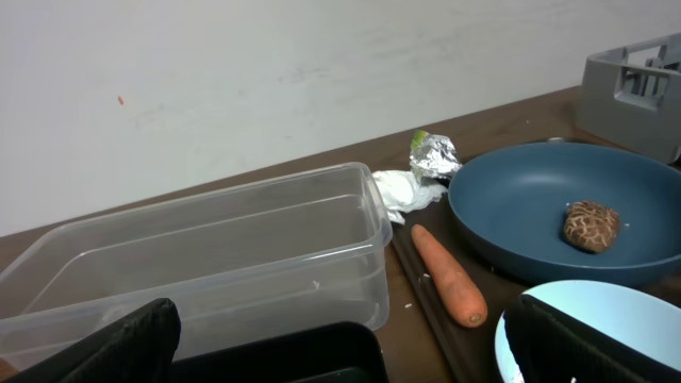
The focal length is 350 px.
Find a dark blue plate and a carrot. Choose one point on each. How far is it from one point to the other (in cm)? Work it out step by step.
Dark blue plate: at (514, 187), depth: about 39.0 cm
Carrot: at (462, 297), depth: about 25.9 cm
Offset in the image plane: about 13.4 cm
Depth offset = 39.0 - 25.9 = 13.1 cm
Distance = sqrt(offset in the image plane^2 + depth offset^2) = sqrt(13.4^2 + 13.1^2) = 18.7 cm
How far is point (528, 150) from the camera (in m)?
0.391
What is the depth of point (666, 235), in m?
0.288
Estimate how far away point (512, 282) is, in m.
0.293
